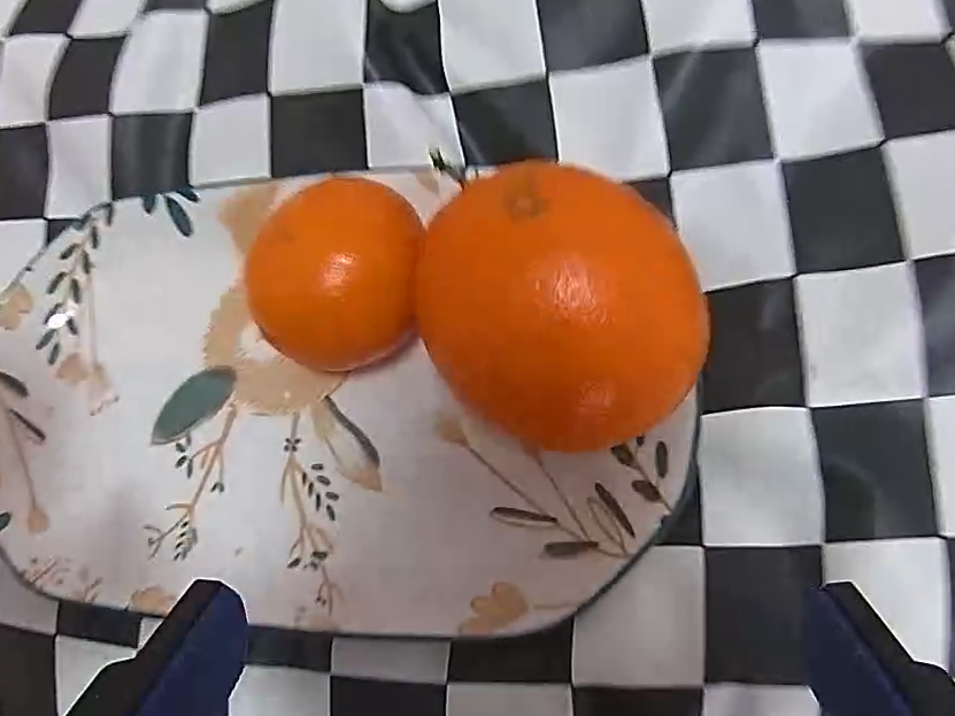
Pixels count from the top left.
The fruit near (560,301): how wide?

8.4 cm

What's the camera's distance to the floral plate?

23.9 cm

